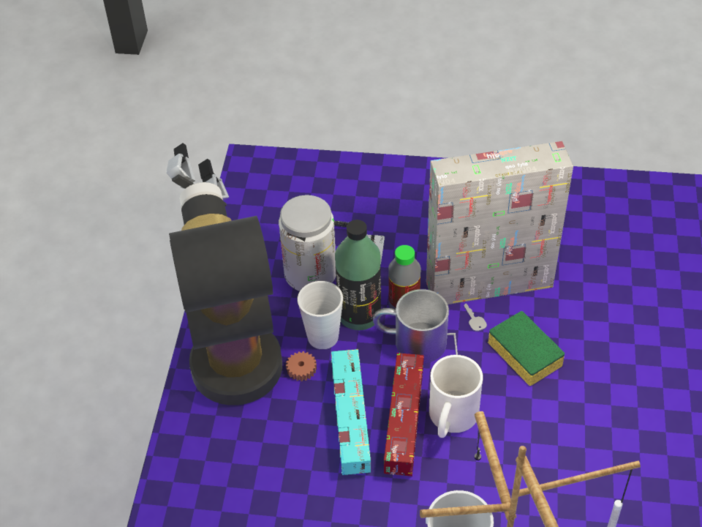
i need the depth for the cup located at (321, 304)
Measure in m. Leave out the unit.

1.83

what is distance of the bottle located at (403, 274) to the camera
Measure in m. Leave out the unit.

1.80

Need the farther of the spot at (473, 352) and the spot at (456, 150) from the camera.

spot at (456, 150)

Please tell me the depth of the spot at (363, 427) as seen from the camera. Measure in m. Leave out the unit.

1.70

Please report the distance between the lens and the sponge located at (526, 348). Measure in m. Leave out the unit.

1.78

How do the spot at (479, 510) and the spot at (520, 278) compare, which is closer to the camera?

spot at (479, 510)

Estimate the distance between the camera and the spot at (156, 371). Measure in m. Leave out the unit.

2.77

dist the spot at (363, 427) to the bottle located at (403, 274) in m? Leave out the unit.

0.25

